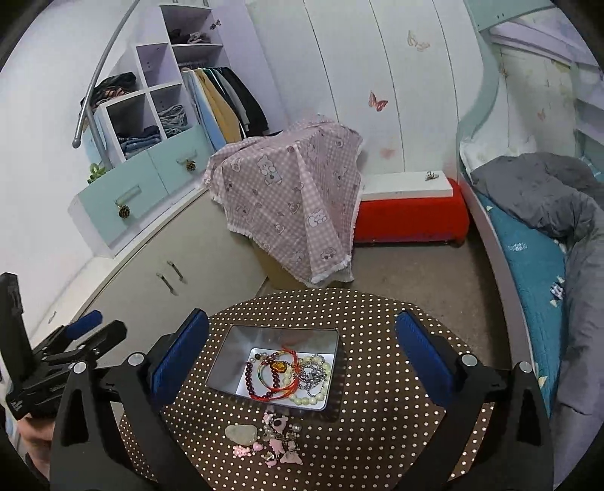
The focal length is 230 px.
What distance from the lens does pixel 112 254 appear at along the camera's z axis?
26.47 inches

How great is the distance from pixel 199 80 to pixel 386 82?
106.4 centimetres

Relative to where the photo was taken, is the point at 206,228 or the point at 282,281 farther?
the point at 282,281

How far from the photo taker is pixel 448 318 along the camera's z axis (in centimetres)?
92.1

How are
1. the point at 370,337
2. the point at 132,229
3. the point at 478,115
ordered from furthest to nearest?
the point at 478,115, the point at 132,229, the point at 370,337

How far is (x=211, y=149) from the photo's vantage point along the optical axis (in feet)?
3.575

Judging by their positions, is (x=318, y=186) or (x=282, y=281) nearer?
(x=318, y=186)

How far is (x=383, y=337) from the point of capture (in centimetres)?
27.6

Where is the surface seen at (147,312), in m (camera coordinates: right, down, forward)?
(-0.567, 0.244, 0.702)

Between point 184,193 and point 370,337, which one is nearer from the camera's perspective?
point 370,337

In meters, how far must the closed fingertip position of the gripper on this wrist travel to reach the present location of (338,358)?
0.172

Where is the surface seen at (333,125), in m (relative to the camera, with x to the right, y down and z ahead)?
(0.177, -0.663, 1.148)

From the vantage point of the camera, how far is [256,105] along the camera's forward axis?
4.147 ft

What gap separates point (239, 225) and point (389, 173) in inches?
40.42

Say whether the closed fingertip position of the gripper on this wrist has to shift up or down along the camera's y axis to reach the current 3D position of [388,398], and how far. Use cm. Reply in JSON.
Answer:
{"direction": "down", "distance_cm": 13.5}

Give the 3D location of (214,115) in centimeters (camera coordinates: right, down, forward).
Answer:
(-45.1, -68.2, 101.9)

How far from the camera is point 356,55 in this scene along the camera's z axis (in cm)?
101.3

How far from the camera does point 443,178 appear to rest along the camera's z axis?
3.880 ft

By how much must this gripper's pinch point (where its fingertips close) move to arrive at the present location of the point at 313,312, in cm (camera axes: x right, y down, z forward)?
(1.8, 6.5, 21.9)

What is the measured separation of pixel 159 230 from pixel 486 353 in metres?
1.453

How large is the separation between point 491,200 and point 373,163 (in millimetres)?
827

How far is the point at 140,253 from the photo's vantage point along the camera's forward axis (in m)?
0.698

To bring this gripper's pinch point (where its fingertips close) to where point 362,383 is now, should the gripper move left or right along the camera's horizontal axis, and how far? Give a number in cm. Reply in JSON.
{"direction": "right", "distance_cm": 7.2}

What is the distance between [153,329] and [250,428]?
71.2 centimetres

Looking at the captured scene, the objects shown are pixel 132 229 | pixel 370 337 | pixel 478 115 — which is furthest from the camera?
pixel 478 115

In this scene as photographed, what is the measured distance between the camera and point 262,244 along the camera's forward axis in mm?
1173

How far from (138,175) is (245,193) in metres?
0.494
